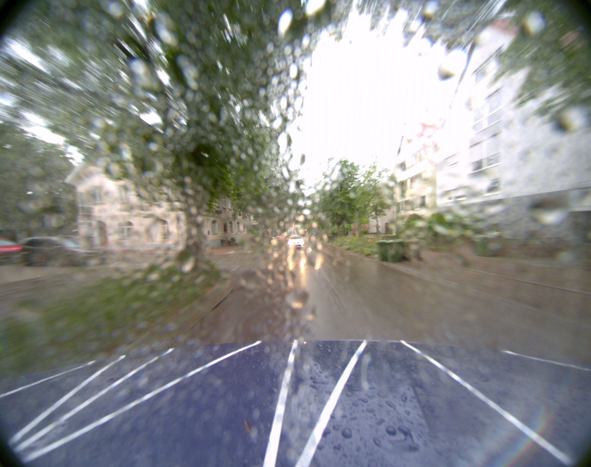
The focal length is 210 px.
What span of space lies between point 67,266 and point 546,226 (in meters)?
25.3

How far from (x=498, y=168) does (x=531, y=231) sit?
179 inches

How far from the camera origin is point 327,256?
1431 centimetres

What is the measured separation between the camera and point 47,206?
69.9 feet

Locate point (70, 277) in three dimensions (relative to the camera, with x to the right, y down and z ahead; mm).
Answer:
(-9527, 1748, 8726)

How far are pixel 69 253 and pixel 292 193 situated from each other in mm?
18815

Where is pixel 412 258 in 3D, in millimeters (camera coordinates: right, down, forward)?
(5625, 1096, 10043)

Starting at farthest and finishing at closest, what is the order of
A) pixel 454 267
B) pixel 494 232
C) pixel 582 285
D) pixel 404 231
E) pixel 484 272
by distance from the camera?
pixel 404 231 > pixel 494 232 > pixel 454 267 > pixel 484 272 > pixel 582 285

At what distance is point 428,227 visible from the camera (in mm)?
14680

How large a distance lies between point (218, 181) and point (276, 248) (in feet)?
54.3

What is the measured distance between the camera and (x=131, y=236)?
766 inches

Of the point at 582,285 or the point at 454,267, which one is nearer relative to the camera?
the point at 582,285

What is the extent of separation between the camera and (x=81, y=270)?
10.5 metres

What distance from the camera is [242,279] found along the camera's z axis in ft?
25.7

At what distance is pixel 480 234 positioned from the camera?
42.5ft

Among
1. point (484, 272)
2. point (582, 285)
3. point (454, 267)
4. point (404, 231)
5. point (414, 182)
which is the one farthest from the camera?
point (414, 182)

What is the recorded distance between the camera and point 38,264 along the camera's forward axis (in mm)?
11160

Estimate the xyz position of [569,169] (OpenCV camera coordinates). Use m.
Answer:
(12.95, -3.14, 9.83)

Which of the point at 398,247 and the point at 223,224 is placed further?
the point at 223,224

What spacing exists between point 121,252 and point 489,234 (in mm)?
29093

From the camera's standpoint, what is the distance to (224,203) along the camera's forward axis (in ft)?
89.4

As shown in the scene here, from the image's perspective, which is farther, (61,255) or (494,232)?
(494,232)

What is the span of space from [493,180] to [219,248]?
23.9 meters
